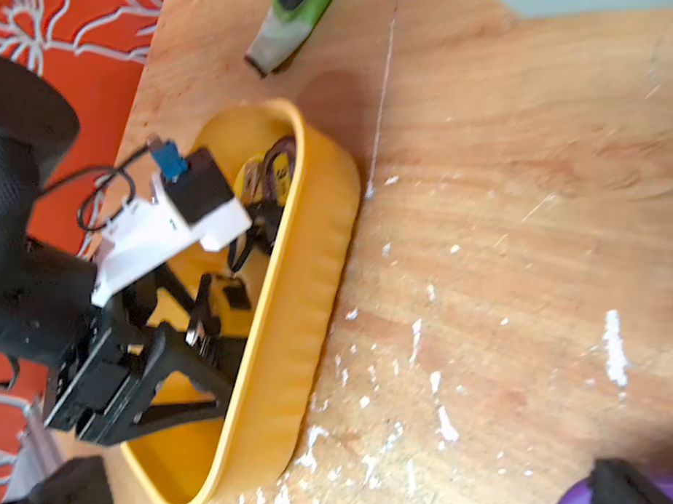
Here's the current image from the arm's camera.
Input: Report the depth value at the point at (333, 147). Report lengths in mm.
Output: 305 millimeters
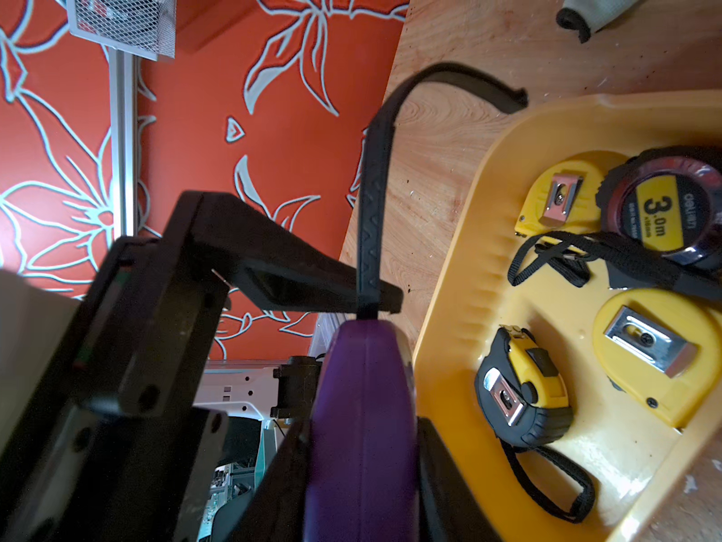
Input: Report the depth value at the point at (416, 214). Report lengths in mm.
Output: 423 millimeters
